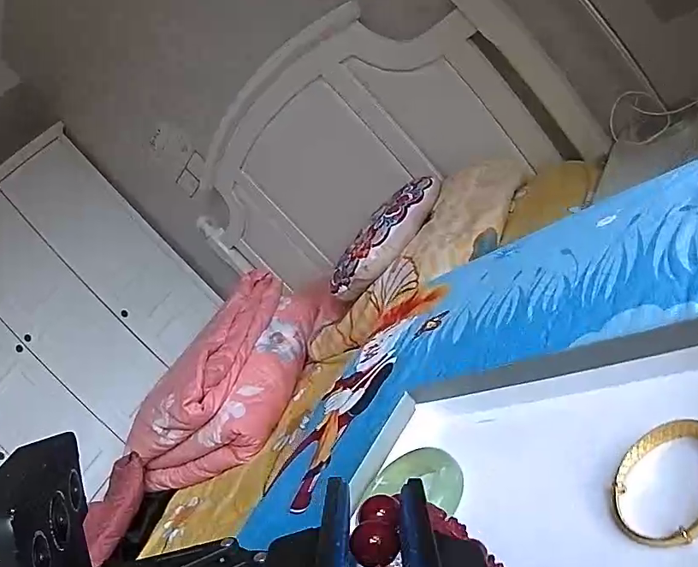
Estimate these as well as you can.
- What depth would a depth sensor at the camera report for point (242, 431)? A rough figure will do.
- 116 centimetres
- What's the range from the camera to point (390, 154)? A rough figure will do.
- 141 centimetres
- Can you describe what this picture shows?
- A tilted view of a bedroom shows a bed with a white headboard, pillows and a folded pink quilt, while a gripper in the foreground holds dark red beads over a white-bottomed tray containing jewellery.
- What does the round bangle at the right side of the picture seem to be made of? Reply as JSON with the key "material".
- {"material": "metal"}
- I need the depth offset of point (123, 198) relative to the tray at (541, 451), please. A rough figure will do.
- 215 centimetres
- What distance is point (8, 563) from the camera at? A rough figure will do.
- 12 centimetres
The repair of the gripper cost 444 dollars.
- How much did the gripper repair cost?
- The gripper repair cost 444 dollars.
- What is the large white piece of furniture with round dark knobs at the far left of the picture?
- A wardrobe
